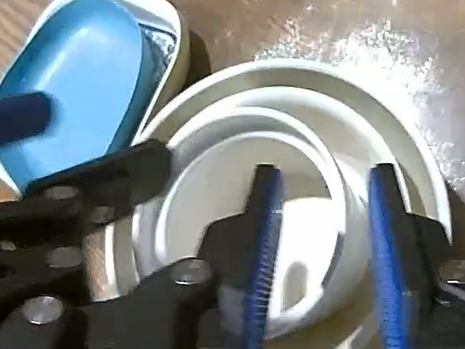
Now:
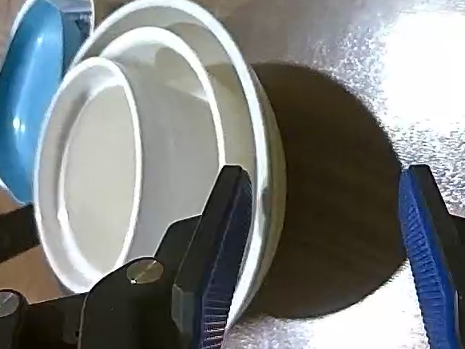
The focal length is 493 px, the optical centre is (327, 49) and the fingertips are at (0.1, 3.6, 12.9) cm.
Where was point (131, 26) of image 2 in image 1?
[283, 80]
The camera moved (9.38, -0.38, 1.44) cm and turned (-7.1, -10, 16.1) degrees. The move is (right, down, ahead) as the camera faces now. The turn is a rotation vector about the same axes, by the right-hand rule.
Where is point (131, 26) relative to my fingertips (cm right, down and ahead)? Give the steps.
Same point in image 1: (283, 80)
Lens distortion: noticeable, but triangulation still works here
With the camera's turn undone = (283, 80) rotated by (7.1, 10, -16.1) degrees = (370, 18)
Shift in x = 370 - 131 = 239 px
Pixels from centre = 370 - 327 = 43 px
Depth = (focal length * move right - pixels from centre * move ahead) / shift = (493 * 9.38 - 43 * 1.44) / 239 = (4624.34 - 61.92) / 239 = 4562.42 / 239 = 19.1 cm
Right of the camera: about -8.0 cm
Down from the camera: about -0.9 cm
From the fingertips = (right, down, depth) - fingertips = (-8.0, -0.9, 19.1) - (0.1, 3.6, 12.9) = (-8.1, -4.5, 6.2) cm
If I closed now, would that point be between the fingertips? no
